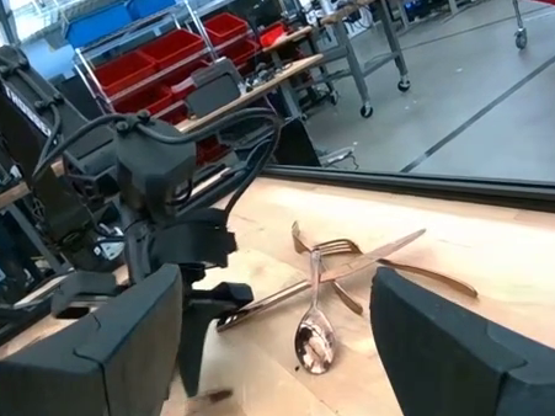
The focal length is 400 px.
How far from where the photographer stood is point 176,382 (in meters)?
0.365

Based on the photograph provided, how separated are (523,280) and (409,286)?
0.874ft

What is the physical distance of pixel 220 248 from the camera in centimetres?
33.2

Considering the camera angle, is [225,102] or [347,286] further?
[225,102]

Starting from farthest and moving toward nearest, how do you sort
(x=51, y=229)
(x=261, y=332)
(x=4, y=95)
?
(x=51, y=229)
(x=4, y=95)
(x=261, y=332)

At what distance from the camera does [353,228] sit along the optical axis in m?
0.479

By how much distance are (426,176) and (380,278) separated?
40.7cm

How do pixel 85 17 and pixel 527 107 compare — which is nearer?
pixel 527 107

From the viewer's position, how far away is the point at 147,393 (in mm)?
73

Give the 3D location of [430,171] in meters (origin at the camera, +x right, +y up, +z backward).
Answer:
(0.902, 0.216, -2.473)

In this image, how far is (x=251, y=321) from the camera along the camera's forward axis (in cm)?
40.3

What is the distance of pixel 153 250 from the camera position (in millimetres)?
343

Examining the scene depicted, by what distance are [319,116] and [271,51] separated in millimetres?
1257

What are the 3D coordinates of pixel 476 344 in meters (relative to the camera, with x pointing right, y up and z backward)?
(0.033, -0.022, -0.068)

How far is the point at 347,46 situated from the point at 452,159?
176.6 centimetres

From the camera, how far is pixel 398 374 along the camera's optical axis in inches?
3.58

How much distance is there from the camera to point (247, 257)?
52.7cm

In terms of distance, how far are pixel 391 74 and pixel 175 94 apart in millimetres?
2731

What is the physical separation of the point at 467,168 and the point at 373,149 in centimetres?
96.0

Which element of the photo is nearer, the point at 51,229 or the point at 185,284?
the point at 185,284

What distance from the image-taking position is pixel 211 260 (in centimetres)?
32.5

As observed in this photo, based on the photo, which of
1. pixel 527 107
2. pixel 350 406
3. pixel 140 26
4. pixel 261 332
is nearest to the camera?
pixel 350 406

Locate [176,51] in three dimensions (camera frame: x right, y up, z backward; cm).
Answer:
(-92.7, 143.2, -356.6)
